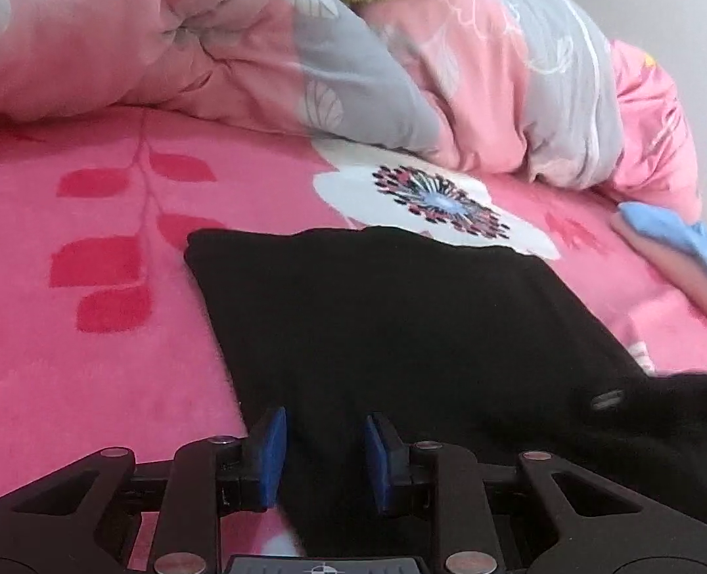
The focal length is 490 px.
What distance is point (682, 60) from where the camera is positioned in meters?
1.265

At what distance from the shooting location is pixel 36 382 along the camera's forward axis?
136mm

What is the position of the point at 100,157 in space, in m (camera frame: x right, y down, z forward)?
(-0.166, -0.088, 0.289)

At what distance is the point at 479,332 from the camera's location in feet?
0.767

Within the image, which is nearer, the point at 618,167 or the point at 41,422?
the point at 41,422

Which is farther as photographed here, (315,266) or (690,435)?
(315,266)

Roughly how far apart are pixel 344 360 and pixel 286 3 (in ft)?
0.921

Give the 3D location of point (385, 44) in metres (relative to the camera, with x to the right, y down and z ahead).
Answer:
(0.031, -0.218, 0.407)

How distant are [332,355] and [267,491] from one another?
95 millimetres

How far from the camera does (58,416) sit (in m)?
0.130

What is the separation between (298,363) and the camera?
0.176 metres

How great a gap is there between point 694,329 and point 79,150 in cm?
57.5

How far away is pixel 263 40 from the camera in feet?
1.137

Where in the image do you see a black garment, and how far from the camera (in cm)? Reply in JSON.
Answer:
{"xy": [389, 321], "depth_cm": 21.8}

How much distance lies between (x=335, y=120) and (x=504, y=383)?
279 mm

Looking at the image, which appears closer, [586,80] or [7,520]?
[7,520]

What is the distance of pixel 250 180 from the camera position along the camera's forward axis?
1.098ft

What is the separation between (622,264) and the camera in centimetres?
50.8
